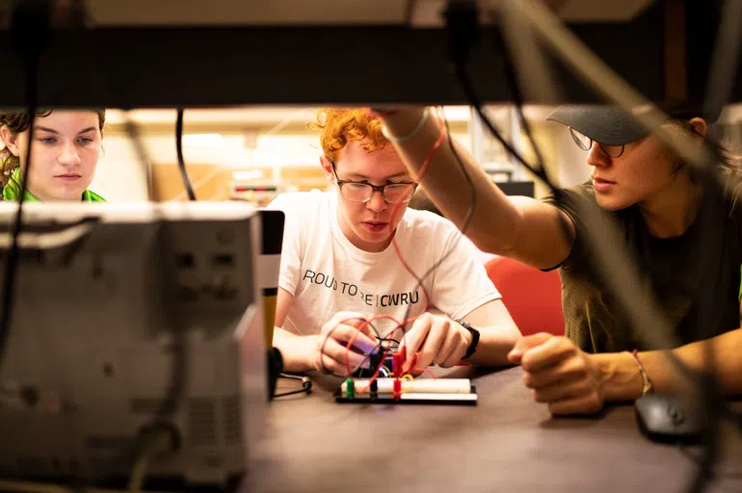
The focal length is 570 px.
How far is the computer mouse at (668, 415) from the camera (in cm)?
61.5
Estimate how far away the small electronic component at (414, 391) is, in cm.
80.3
